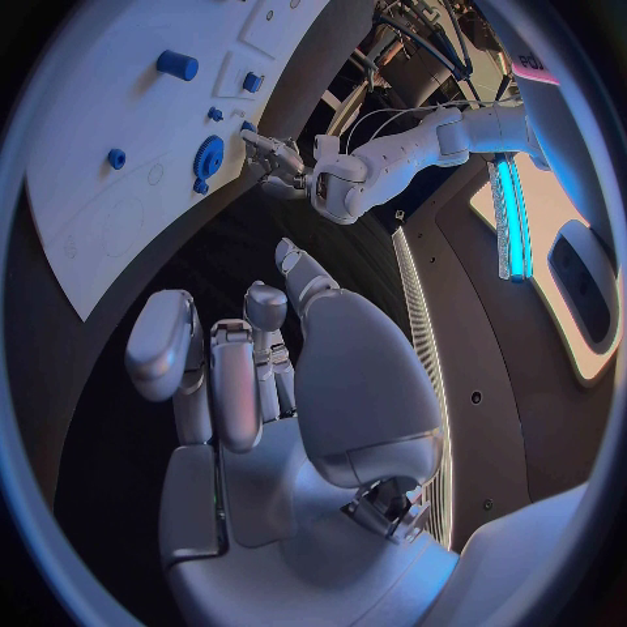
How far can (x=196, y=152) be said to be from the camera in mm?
181

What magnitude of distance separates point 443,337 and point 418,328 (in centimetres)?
28.5

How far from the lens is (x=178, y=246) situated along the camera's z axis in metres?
0.29

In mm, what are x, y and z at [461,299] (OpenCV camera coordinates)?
(1433, -104, 1287)

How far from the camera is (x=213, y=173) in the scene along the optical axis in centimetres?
22.6

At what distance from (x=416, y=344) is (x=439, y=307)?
0.39 meters

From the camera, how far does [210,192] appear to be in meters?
0.29

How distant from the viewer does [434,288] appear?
1.61 metres

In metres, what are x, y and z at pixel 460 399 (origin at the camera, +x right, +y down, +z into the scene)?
(1.151, 0.521, 0.985)

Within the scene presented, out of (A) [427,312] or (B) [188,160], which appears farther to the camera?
(A) [427,312]

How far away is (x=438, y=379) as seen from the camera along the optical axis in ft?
3.89

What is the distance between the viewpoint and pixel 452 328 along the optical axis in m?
1.28

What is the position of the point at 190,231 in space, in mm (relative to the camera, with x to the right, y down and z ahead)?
(-257, -142, 314)

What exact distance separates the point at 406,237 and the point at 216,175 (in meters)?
2.73

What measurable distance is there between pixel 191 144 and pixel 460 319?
73.70 inches

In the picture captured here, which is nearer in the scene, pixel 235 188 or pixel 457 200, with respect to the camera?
pixel 235 188

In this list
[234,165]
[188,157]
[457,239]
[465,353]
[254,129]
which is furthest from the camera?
[457,239]

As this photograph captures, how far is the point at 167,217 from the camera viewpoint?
20.4 cm

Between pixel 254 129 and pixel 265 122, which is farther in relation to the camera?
pixel 265 122

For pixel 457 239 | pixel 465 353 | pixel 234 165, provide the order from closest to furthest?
pixel 234 165 < pixel 465 353 < pixel 457 239

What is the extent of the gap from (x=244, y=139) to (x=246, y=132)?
0.033 feet

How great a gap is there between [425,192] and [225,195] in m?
3.02

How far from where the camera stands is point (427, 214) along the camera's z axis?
2.11 meters
